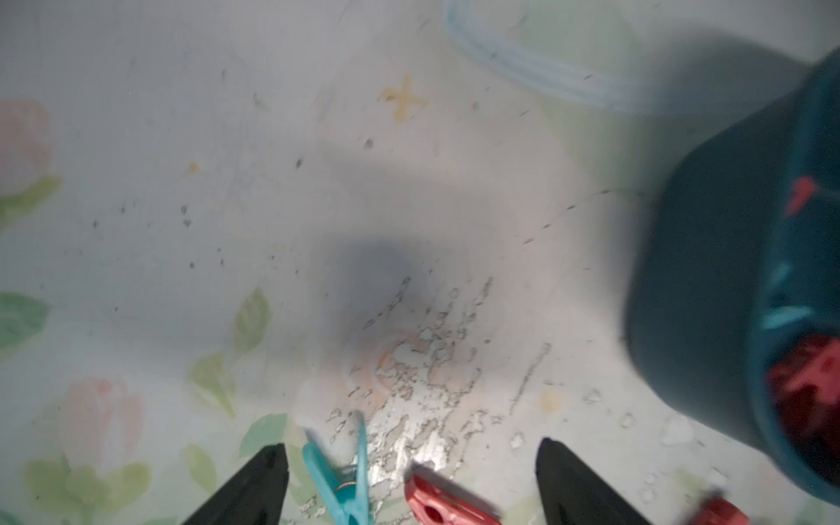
As pictured, is the red clothespin at (435, 507) to the left or the right of the gripper fingers?

Right.

From the camera's view, is my hand to the left of the teal clothespin at (345, 496)? Yes or no?

No.

